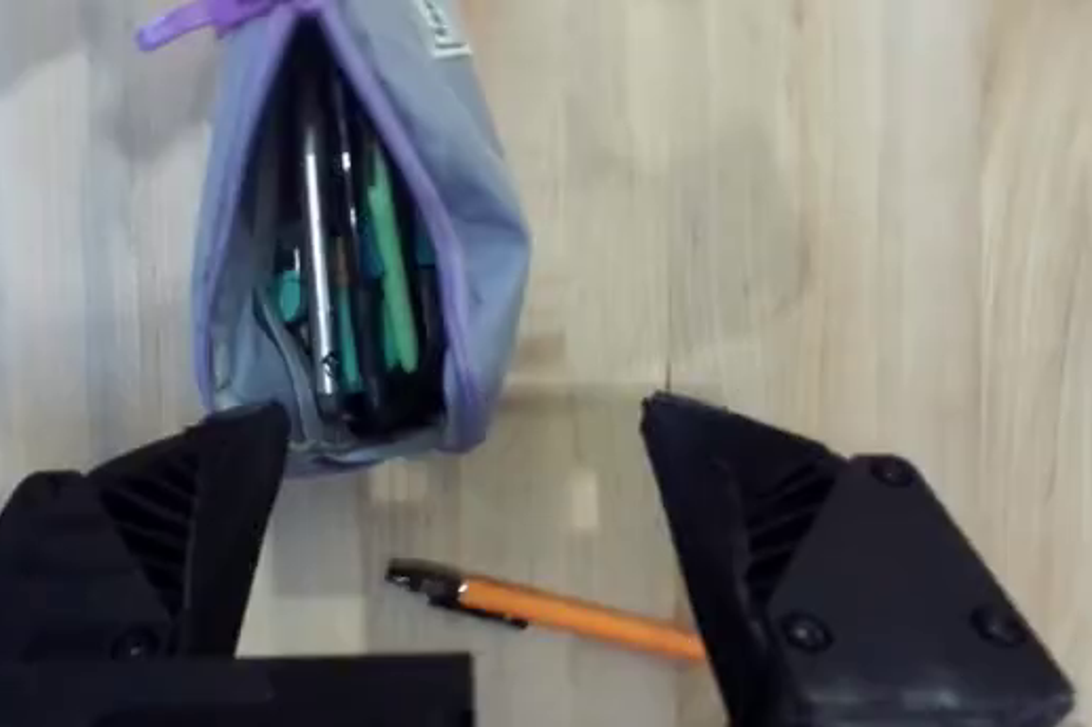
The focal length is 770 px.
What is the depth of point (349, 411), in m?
0.307
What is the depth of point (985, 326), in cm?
33.7
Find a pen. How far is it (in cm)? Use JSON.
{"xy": [510, 603], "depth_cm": 32.9}
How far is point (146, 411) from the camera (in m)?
0.332
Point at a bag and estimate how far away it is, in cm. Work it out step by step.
Position in the image: (393, 45)
Opposite edges: (198, 248), (515, 195)
Span in the image = sqrt((515 - 198)^2 + (248 - 195)^2) = 321 px
Actual span ≈ 9.9 cm
Depth = focal length * actual span / span in the image = 770 * 9.9 / 321 = 23.7 cm
